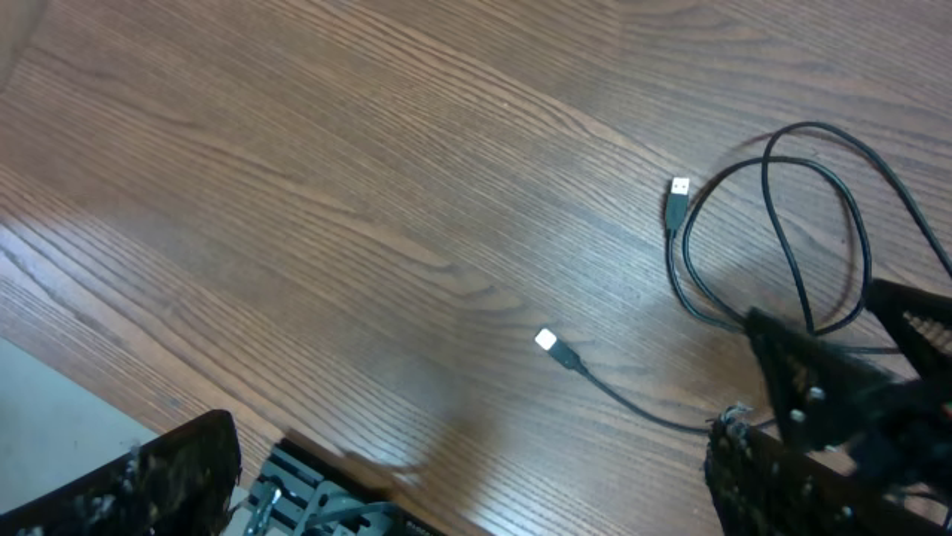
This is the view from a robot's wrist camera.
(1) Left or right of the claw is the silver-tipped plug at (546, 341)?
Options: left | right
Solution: right
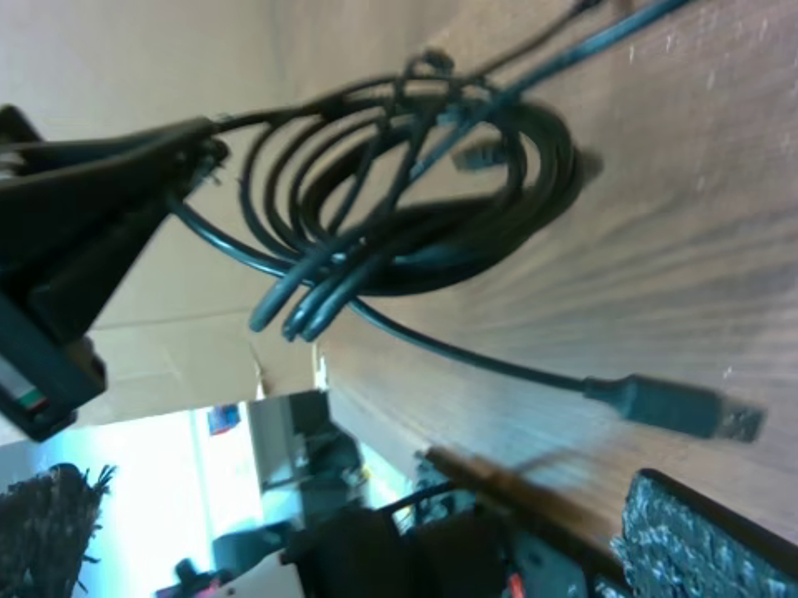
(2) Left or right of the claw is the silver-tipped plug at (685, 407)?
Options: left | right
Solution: right
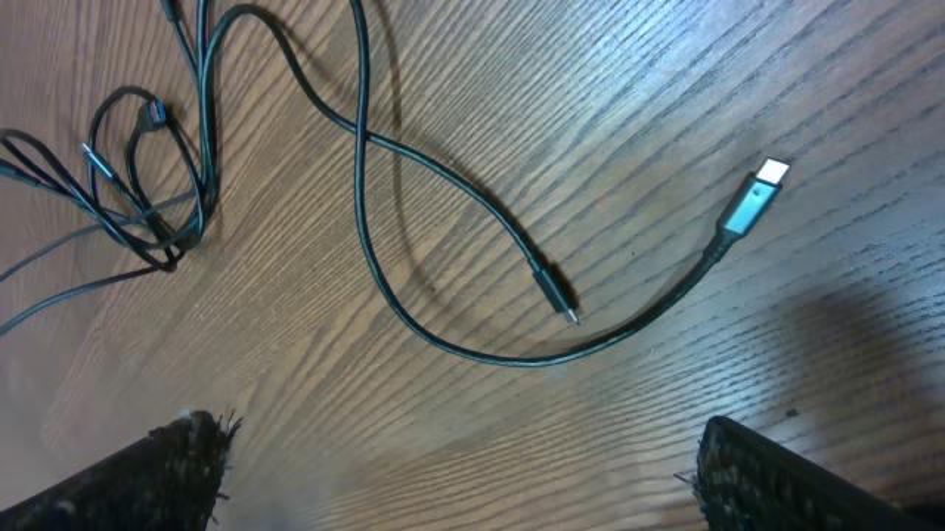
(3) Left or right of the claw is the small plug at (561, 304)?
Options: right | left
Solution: right
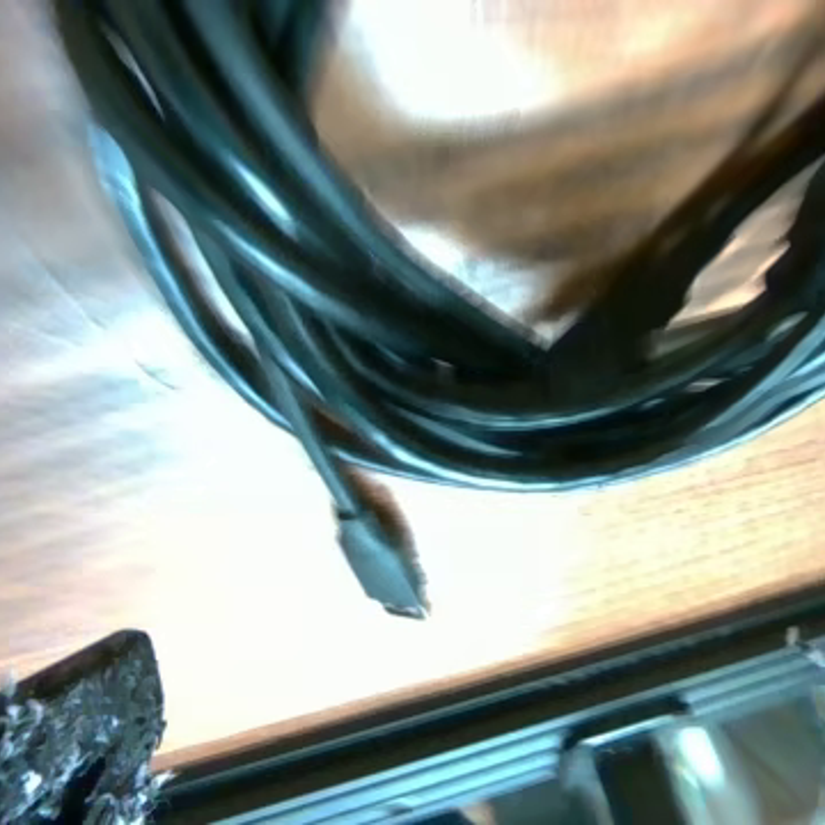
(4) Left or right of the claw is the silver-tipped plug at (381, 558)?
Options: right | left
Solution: left
